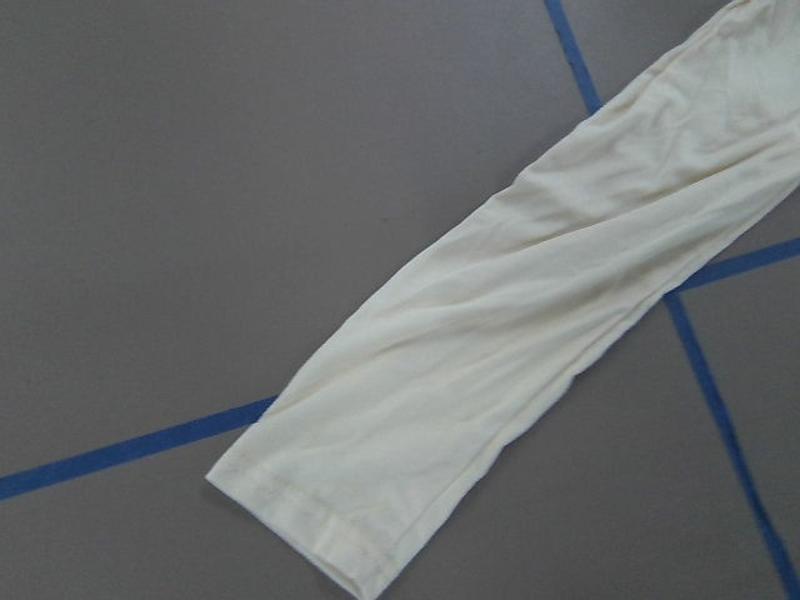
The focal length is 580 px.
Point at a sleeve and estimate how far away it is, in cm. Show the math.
Location: (459, 353)
Endpoints: (475, 212), (607, 347)
Span in the image = sqrt((607 - 475)**2 + (347 - 212)**2) = 189 px
Physical span ~ 10.2 cm
Distance = focal length * physical span / span in the image = 580 * 10.2 / 189 = 31.3 cm
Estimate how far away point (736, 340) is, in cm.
32.6
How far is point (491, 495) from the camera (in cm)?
29.3
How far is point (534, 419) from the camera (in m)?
0.300
